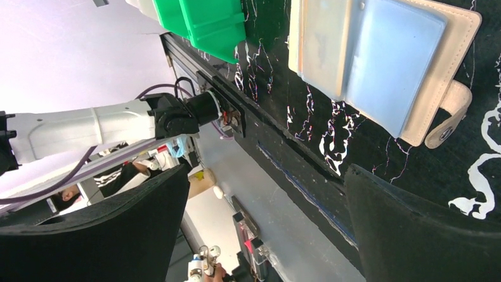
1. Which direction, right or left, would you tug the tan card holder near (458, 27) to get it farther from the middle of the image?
Right.
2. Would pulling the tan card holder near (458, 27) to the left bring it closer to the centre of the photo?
Yes.
